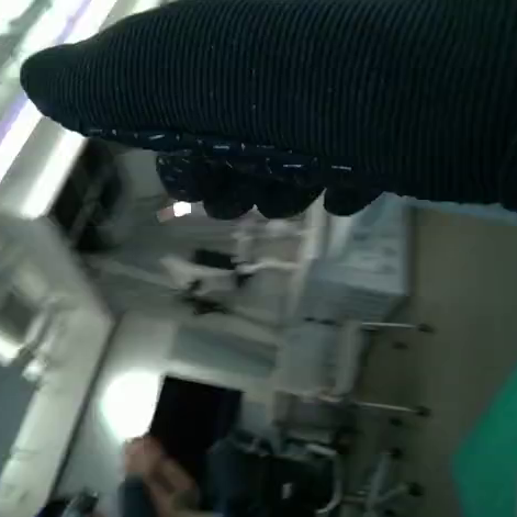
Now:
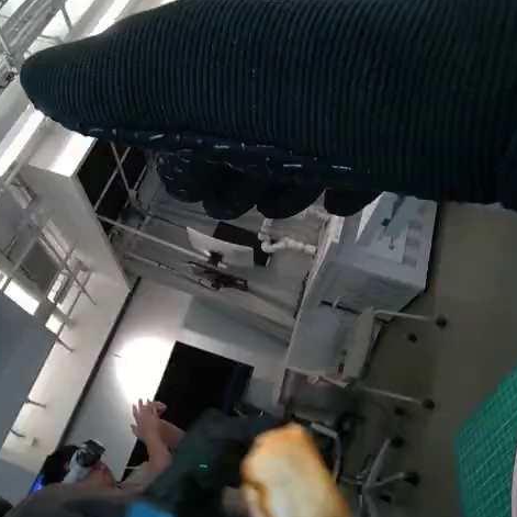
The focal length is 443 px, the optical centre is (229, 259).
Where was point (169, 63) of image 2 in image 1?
moved
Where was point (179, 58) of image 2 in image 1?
moved
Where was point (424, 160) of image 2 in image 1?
on the gripper
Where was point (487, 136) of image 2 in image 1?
on the gripper
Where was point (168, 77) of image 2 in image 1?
moved
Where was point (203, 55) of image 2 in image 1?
moved
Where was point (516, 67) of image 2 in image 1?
on the gripper
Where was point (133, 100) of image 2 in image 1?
on the gripper
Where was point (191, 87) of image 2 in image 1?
moved
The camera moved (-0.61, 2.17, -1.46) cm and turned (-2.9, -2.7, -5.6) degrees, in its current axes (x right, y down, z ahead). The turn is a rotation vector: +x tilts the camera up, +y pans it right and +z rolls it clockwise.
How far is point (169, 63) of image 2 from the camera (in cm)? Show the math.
In image 1: it moved, so can't triangulate
Depth by eye ≈ 8.4 cm
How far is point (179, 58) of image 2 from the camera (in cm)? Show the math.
In image 1: it moved, so can't triangulate
Depth by eye ≈ 8.3 cm
